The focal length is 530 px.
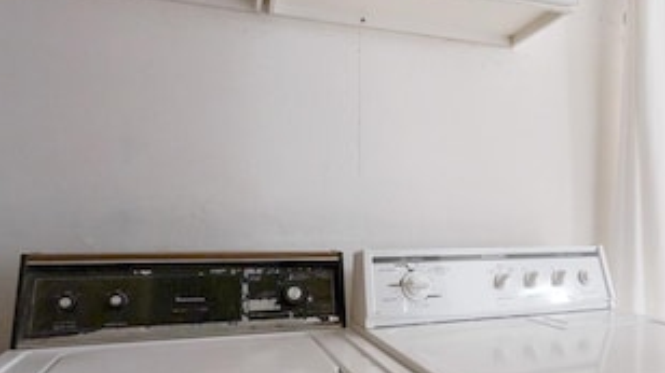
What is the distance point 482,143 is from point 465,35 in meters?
0.34

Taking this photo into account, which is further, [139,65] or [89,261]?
[139,65]

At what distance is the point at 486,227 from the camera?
5.37 ft

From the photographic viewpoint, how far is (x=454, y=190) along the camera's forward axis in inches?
63.7

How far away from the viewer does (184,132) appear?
146cm

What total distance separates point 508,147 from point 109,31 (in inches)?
45.7

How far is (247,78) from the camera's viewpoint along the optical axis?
1.50m

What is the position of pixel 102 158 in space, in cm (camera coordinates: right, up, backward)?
(-55, 6, -142)

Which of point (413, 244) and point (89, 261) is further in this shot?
point (413, 244)

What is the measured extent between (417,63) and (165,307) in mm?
973

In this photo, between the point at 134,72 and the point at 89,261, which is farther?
the point at 134,72

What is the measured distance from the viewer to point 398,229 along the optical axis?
156 centimetres

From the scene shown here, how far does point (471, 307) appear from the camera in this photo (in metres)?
1.30

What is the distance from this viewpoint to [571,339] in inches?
42.2

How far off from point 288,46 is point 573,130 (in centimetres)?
98

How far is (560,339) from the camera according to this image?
108 centimetres

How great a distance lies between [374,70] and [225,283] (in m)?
0.74

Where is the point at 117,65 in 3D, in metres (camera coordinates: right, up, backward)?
(-0.51, 0.29, -1.44)

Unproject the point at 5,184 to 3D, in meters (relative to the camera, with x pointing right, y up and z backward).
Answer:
(-0.74, 0.00, -1.37)

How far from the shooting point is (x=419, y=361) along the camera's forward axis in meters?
0.93

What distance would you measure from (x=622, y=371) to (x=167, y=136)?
1181 millimetres
